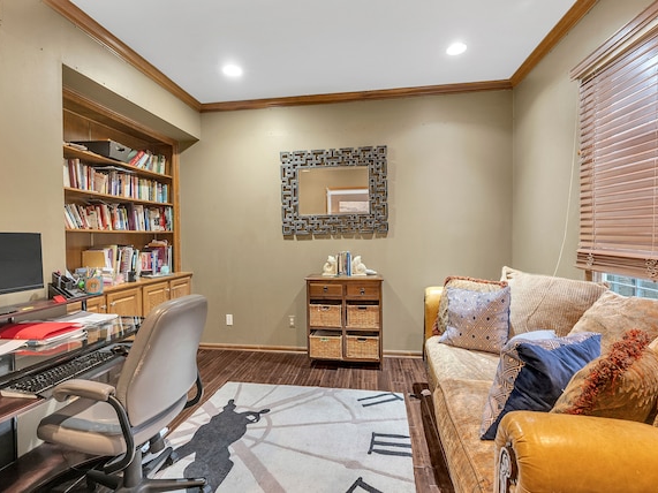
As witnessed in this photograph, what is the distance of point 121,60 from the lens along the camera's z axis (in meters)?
2.49

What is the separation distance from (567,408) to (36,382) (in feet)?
5.76

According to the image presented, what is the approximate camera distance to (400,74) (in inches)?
118

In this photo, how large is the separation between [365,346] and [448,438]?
168cm

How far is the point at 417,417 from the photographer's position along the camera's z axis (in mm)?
2266

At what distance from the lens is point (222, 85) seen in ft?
10.3

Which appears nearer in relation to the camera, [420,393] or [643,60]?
[643,60]

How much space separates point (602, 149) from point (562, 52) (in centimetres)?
92

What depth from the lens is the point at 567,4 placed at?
2134 millimetres

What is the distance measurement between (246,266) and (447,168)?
2364 mm

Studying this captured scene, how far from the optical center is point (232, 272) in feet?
12.0

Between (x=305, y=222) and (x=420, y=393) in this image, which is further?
(x=305, y=222)

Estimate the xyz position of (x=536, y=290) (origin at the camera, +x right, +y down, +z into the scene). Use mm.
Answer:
(1313, 282, 2120)

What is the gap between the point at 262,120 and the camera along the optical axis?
3538 millimetres

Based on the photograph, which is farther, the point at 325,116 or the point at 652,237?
the point at 325,116

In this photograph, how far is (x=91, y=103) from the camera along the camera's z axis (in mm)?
2581

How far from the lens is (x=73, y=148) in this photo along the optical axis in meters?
2.34

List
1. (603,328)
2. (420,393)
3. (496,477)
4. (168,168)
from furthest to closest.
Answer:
(168,168), (420,393), (603,328), (496,477)

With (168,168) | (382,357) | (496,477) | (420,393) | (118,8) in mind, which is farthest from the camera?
(168,168)

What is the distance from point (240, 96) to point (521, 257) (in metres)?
3.19

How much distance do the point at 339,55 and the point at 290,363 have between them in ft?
9.23

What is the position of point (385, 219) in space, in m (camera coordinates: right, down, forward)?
(0.58, -0.28, 3.39)

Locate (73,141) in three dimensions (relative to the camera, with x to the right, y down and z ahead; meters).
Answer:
(-2.10, -0.86, 2.62)
